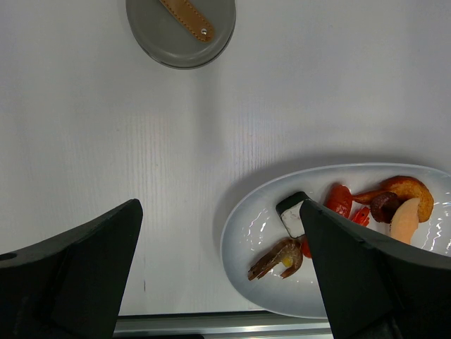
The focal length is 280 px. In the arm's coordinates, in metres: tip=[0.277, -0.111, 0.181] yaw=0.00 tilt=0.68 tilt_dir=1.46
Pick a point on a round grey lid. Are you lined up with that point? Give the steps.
Round grey lid: pixel (158, 33)
Spot straight below the gripper: (211, 160)
Gap right in the picture ≈ -0.052 m
Gap up in the picture ≈ 0.128 m
Picture right, in the arm's axes = (cos(yaw), sin(yaw)) = (cos(0.00), sin(0.00)) = (1.000, 0.000)
Picture up, in the arm's axes = (-sin(yaw), cos(yaw)) = (0.000, 1.000)
Move = gap right × picture right + gap up × picture up = -0.052 × (1.000, 0.000) + 0.128 × (0.000, 1.000) = (-0.052, 0.128) m
Target = tip + move = (0.277, -0.111) + (-0.052, 0.128) = (0.225, 0.017) m
Length of the move = √((-0.052)² + 0.128²) = 0.138 m
Lined up (within 0.02 m)? 0.138 ≥ 0.02, so no
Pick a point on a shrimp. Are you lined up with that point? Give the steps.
Shrimp: pixel (285, 252)
Spot straight below the gripper: (211, 160)
Gap right in the picture ≈ 0.088 m
Gap up in the picture ≈ -0.110 m
Picture right, in the arm's axes = (cos(yaw), sin(yaw)) = (cos(0.00), sin(0.00)) = (1.000, 0.000)
Picture up, in the arm's axes = (-sin(yaw), cos(yaw)) = (0.000, 1.000)
Move = gap right × picture right + gap up × picture up = 0.088 × (1.000, 0.000) + (-0.110) × (0.000, 1.000) = (0.088, -0.110) m
Target = tip + move = (0.277, -0.111) + (0.088, -0.110) = (0.365, -0.221) m
Length of the move = √(0.088² + (-0.110)²) = 0.141 m
Lined up (within 0.02 m)? 0.141 ≥ 0.02, so no
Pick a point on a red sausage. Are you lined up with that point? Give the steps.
Red sausage: pixel (339, 201)
Spot straight below the gripper: (211, 160)
Gap right in the picture ≈ 0.143 m
Gap up in the picture ≈ -0.044 m
Picture right, in the arm's axes = (cos(yaw), sin(yaw)) = (cos(0.00), sin(0.00)) = (1.000, 0.000)
Picture up, in the arm's axes = (-sin(yaw), cos(yaw)) = (0.000, 1.000)
Move = gap right × picture right + gap up × picture up = 0.143 × (1.000, 0.000) + (-0.044) × (0.000, 1.000) = (0.143, -0.044) m
Target = tip + move = (0.277, -0.111) + (0.143, -0.044) = (0.420, -0.155) m
Length of the move = √(0.143² + (-0.044)²) = 0.150 m
Lined up (within 0.02 m)? 0.150 ≥ 0.02, so no
